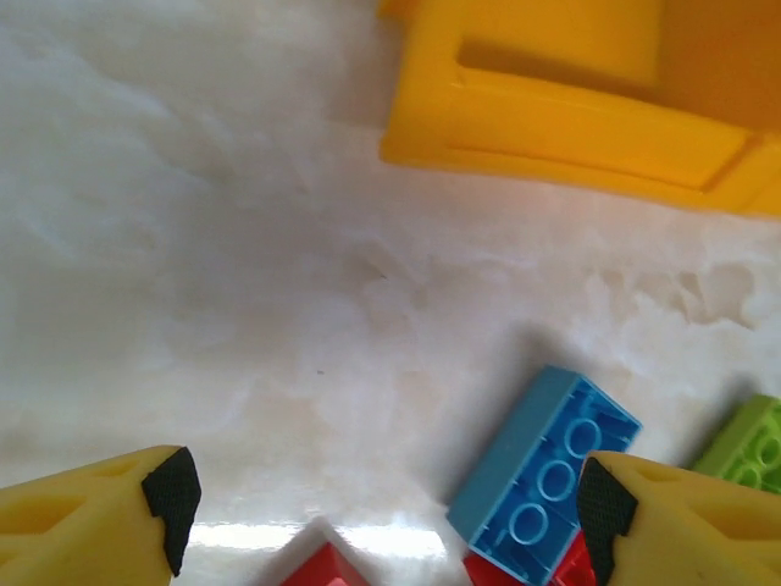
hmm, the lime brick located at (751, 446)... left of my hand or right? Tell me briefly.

Pretty sure it's right.

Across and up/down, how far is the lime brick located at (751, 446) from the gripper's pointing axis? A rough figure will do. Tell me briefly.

Move the gripper 14 centimetres right and 6 centimetres down.

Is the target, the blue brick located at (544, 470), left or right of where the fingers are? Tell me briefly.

Right, judging by the image.

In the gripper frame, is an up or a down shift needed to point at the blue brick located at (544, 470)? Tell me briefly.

Move the gripper down.

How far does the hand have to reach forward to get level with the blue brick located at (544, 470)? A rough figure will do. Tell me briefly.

I'd say 4 centimetres.

